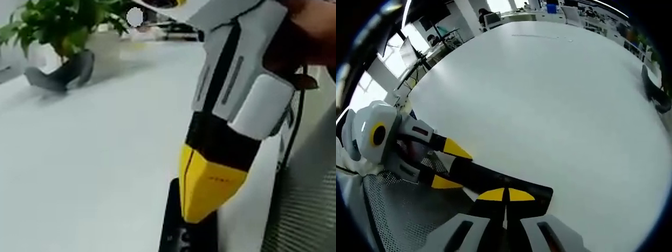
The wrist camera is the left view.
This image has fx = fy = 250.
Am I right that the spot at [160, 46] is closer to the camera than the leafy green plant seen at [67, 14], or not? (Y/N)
N
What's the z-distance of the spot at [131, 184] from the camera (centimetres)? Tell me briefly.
The camera sees the spot at [131, 184] at a depth of 22.0 centimetres.
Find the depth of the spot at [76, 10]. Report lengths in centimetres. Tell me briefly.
The distance from the camera to the spot at [76, 10] is 49.4 centimetres.
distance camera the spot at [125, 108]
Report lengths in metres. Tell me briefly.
The spot at [125, 108] has a depth from the camera of 0.403 metres.
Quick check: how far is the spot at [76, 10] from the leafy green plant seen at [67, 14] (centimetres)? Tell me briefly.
Straight-line distance, the spot at [76, 10] to the leafy green plant seen at [67, 14]: 4.9 centimetres.
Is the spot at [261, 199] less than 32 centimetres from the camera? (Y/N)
Y
